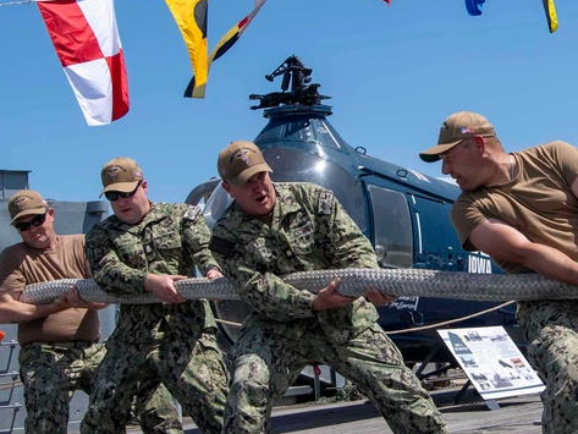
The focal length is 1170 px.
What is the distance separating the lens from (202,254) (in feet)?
20.0

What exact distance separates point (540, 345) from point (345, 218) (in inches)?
57.0

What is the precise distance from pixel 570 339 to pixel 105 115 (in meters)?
7.70

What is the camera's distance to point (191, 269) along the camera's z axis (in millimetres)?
6198

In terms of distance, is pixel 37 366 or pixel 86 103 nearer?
pixel 37 366

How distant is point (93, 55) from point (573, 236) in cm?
764

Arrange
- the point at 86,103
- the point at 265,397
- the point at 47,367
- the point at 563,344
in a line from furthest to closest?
the point at 86,103 > the point at 47,367 > the point at 265,397 > the point at 563,344

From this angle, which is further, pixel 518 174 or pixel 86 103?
pixel 86 103

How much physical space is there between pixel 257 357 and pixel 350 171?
305 inches

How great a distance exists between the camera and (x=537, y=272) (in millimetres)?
4479

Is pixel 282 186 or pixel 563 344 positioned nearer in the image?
pixel 563 344

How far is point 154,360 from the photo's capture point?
5942 millimetres

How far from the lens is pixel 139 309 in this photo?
600cm

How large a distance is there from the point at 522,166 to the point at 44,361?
9.54 feet

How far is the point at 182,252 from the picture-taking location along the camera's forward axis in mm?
6127

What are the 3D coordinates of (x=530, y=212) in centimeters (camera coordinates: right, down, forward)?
(94, -2, 450)

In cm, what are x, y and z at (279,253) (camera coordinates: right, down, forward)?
(-4, 17, 536)

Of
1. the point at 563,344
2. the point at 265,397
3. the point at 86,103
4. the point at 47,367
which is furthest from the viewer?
the point at 86,103

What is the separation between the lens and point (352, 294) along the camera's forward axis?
510cm

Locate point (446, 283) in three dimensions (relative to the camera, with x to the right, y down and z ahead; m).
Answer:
(0.67, 0.28, 4.98)

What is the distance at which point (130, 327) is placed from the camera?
5.99 meters

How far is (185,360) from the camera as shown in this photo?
5.93 m

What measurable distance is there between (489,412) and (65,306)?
6410 millimetres
